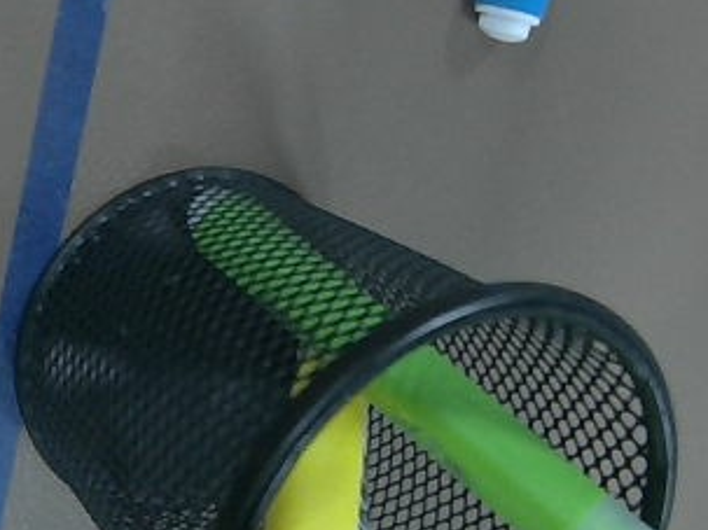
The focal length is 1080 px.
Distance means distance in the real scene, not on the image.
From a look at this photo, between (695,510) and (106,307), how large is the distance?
0.783 feet

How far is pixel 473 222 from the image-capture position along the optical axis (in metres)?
0.277

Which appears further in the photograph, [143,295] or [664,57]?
[664,57]

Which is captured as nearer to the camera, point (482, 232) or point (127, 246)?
point (127, 246)

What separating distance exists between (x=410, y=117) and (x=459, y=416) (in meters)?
0.091

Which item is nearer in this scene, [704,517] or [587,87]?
[587,87]

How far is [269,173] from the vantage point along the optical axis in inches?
9.44

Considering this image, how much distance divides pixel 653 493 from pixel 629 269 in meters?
0.131

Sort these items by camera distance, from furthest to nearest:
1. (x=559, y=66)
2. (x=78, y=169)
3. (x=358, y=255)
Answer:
1. (x=559, y=66)
2. (x=78, y=169)
3. (x=358, y=255)

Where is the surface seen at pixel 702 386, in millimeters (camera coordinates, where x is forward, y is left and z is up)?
(351, -108, -38)

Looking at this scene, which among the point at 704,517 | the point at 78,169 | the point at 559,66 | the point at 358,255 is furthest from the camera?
the point at 704,517

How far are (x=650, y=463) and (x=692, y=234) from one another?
0.149 meters

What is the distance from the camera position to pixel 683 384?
0.345 m

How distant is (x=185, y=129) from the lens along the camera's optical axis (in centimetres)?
22.5

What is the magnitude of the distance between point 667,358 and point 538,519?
0.545 feet

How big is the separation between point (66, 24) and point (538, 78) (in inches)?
4.83

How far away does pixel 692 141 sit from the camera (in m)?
0.314

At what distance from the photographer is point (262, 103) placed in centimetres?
23.4

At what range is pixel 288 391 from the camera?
0.174 meters

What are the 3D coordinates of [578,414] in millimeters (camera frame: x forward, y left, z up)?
(202, -41, -27)

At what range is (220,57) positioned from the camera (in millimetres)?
225

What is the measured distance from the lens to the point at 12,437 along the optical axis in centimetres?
22.4

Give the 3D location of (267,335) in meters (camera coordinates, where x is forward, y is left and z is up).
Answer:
(0.183, 0.015, -0.012)
